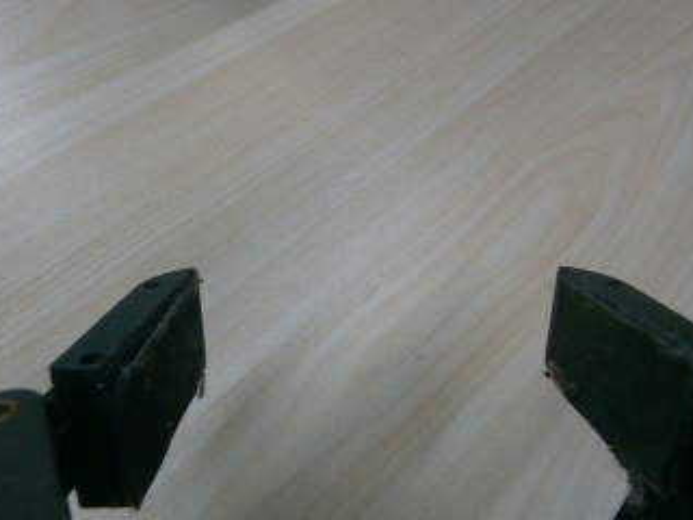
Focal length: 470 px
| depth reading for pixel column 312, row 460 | 11.6 cm. |
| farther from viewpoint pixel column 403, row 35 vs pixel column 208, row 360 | Pixel column 403, row 35. |
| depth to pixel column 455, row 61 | 19.8 cm. |
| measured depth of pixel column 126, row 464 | 6.4 cm. |
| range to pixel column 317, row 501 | 11.1 cm. |
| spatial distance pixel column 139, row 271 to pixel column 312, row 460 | 7.3 cm. |
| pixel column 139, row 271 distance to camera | 13.8 cm. |
